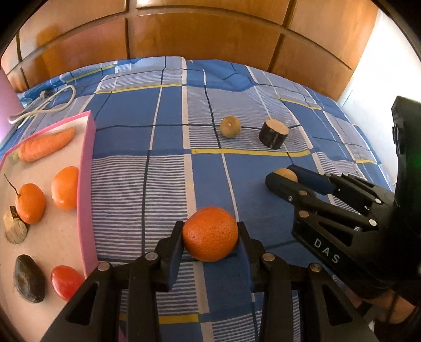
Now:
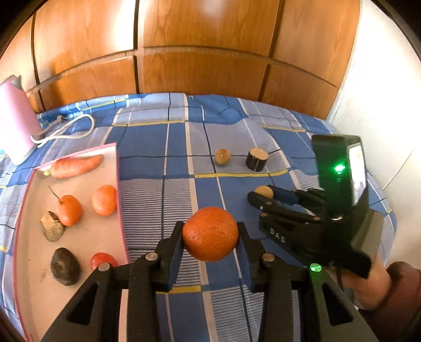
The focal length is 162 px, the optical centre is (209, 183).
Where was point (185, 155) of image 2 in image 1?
[180, 123]
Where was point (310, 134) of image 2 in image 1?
[327, 114]
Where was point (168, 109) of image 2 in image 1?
[162, 71]
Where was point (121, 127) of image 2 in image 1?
[104, 94]
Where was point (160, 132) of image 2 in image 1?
[150, 97]
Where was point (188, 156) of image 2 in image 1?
[184, 125]
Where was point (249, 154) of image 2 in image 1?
[265, 126]
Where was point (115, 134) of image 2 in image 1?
[96, 102]
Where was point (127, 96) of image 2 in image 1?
[116, 62]
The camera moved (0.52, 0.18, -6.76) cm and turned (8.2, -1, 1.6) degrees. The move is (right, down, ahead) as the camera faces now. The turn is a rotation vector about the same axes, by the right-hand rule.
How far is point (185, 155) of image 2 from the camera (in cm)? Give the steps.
In image 1: (180, 123)
Lens distortion: small
Without the rotation = (180, 123) rotated by (-8.2, 1, -1.6) degrees = (183, 149)
Disparity in y = 149 - 155 = -6 px, too small to triangulate
Depth by eye ≈ 27.2 cm
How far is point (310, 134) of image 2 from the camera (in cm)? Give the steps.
In image 1: (327, 114)
Lens distortion: too large to triangulate
Depth by eye ≈ 39.0 cm
